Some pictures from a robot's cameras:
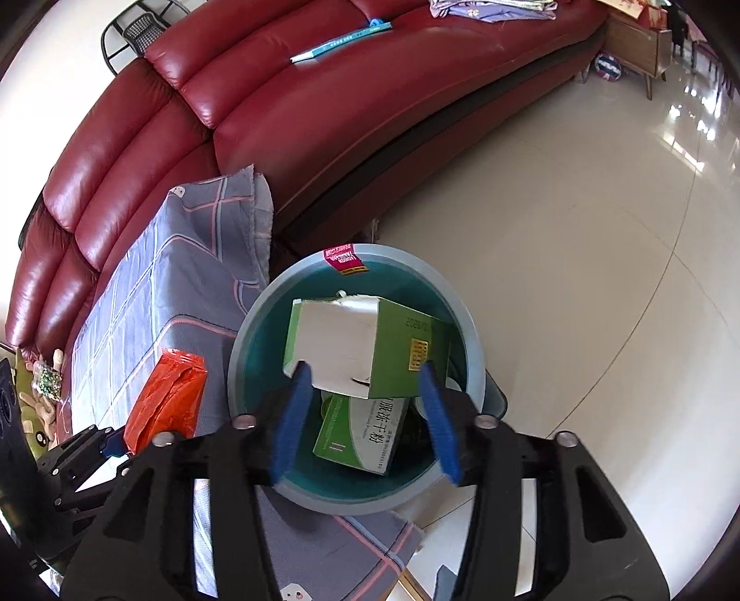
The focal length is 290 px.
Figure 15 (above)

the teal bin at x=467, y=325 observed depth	19.3 centimeters
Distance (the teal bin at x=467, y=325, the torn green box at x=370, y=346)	7.3 centimeters
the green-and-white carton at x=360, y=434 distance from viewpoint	24.4 centimeters
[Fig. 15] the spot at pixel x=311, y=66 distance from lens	56.4 centimeters
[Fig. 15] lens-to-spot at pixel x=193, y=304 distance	27.7 centimeters
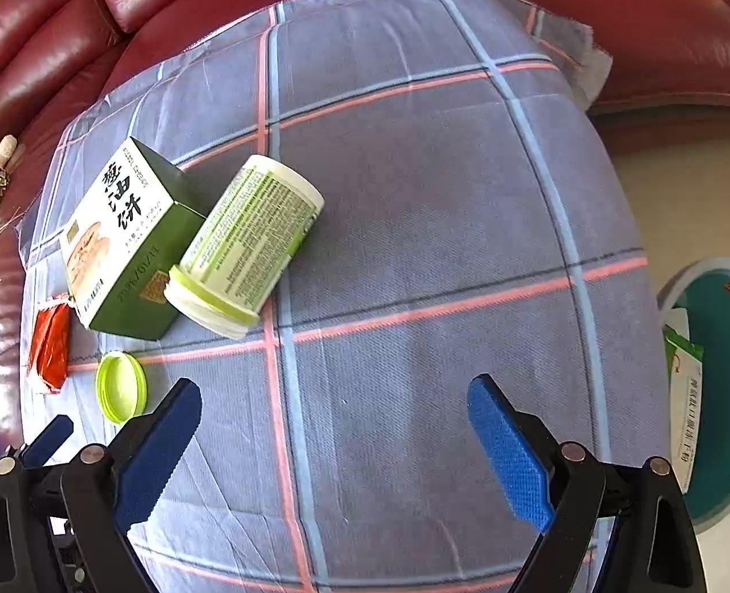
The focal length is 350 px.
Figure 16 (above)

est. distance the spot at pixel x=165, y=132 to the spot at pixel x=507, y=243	30.1 centimeters
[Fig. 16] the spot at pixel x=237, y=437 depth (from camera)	18.7 centimeters
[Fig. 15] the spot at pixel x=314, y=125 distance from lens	44.8 centimeters
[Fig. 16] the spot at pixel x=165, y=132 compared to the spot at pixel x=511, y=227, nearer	the spot at pixel x=511, y=227
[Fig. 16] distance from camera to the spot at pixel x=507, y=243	17.5 centimeters
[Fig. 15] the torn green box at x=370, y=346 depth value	17.6 centimeters
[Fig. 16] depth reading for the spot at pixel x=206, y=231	15.9 centimeters
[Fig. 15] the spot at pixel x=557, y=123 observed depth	70.8 centimeters
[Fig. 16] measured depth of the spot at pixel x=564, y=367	15.6 centimeters
